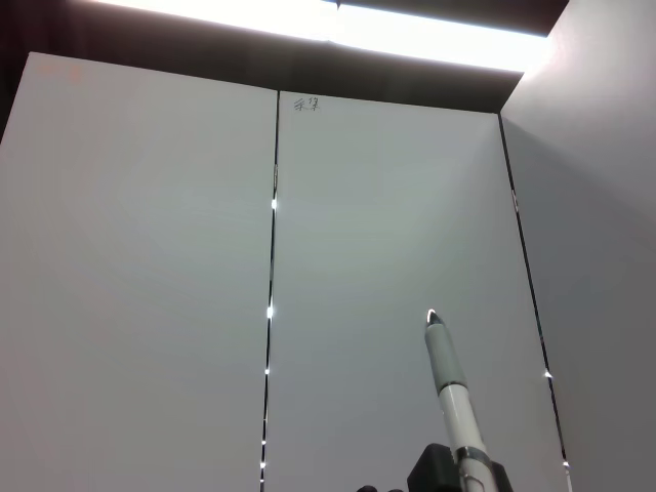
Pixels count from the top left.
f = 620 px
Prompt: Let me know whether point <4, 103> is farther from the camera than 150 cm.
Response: yes

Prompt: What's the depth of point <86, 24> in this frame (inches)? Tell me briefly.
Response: The distance from the camera to point <86, 24> is 111.9 in.

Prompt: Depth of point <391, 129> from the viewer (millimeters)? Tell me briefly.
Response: The depth of point <391, 129> is 1070 mm.

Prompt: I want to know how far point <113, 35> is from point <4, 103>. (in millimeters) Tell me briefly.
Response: Measured point to point, point <113, 35> and point <4, 103> are 667 mm apart.

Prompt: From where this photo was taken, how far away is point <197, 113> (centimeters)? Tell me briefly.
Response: The depth of point <197, 113> is 100.0 cm.

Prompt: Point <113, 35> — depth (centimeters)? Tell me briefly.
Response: Along the camera's viewing axis, point <113, 35> is 289.5 cm out.

